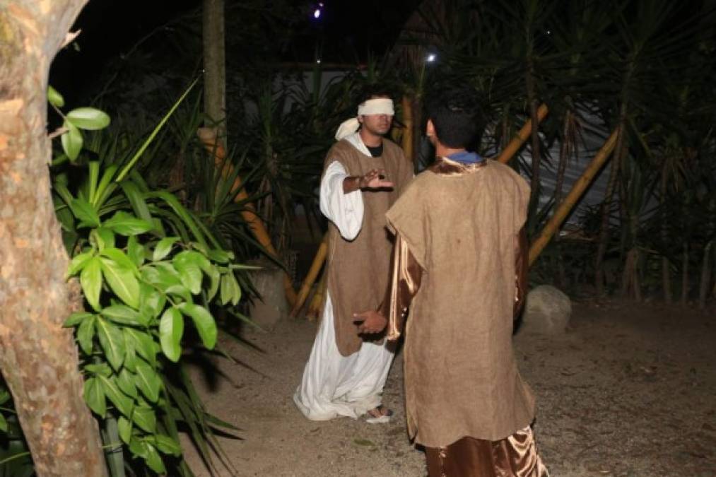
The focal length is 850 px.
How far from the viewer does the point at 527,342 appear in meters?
6.46

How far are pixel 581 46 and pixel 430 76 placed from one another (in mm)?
1211

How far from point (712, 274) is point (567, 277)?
1242 millimetres

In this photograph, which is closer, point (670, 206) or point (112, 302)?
point (112, 302)

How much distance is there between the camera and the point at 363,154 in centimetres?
473

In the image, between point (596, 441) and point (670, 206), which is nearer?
point (596, 441)

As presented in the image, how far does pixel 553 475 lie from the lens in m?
4.27

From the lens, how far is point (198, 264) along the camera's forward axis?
7.21ft

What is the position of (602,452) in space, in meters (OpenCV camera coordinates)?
(1.30, 1.14, 4.52)

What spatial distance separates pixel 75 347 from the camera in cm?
238

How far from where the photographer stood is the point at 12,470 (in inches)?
130

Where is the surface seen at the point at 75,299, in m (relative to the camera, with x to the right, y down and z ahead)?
(-0.78, 0.17, 2.33)

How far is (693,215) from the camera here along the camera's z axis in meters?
7.11

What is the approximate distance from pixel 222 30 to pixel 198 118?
0.83 metres

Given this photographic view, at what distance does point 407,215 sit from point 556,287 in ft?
15.3

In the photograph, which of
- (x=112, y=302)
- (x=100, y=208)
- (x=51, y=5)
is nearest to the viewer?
(x=51, y=5)

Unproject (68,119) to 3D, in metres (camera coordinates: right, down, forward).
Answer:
(-0.72, -0.30, 2.10)

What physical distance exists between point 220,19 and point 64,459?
4408 millimetres

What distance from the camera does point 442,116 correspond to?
11.1 ft

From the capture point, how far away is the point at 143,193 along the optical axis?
327 centimetres

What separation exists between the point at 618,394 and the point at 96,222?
4.00 metres

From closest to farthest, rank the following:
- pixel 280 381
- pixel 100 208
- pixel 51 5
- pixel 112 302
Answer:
pixel 51 5, pixel 112 302, pixel 100 208, pixel 280 381

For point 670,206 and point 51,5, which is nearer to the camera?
point 51,5
